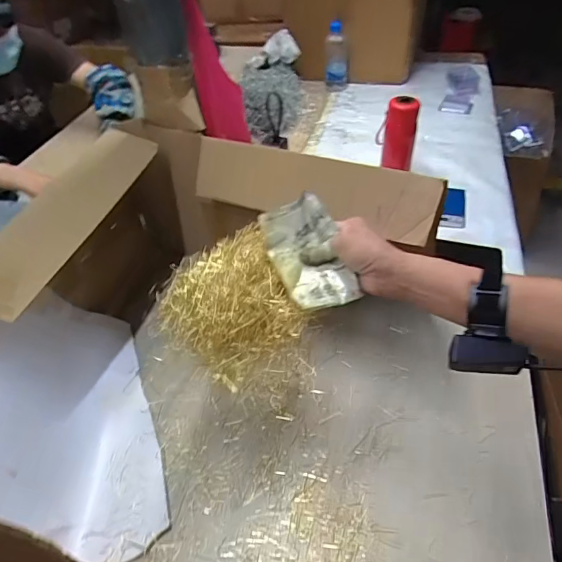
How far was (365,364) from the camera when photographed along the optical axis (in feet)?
2.220

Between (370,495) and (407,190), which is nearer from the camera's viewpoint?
(370,495)

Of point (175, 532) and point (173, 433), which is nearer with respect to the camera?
point (175, 532)

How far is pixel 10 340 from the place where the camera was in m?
0.617

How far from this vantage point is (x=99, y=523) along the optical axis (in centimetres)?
54.6

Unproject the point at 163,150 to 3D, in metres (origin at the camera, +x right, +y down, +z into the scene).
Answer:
(-0.195, -0.218, 0.755)

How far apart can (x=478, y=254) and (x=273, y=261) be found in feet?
1.718

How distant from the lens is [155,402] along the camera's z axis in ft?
2.192

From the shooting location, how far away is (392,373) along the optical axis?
0.663 m

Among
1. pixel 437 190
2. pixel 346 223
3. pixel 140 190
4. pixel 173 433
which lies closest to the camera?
pixel 346 223

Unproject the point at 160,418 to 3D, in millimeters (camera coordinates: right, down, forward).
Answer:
(-178, 204, 651)

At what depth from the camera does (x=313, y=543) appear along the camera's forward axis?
504mm

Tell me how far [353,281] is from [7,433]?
46.5cm

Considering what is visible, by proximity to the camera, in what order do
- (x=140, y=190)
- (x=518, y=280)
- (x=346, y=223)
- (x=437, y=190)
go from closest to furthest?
(x=518, y=280) < (x=346, y=223) < (x=437, y=190) < (x=140, y=190)

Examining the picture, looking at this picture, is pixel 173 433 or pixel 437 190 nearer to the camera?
pixel 437 190

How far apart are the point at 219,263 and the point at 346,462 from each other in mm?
311

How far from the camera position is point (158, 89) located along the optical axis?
27.42 inches

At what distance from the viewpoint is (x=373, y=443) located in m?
0.584

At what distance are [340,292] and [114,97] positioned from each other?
1.117 m

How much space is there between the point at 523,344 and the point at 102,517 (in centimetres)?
53.6

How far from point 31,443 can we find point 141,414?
14.0 cm

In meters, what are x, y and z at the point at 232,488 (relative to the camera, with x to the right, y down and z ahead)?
(-0.062, 0.268, 0.558)

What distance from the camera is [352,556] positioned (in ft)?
1.606
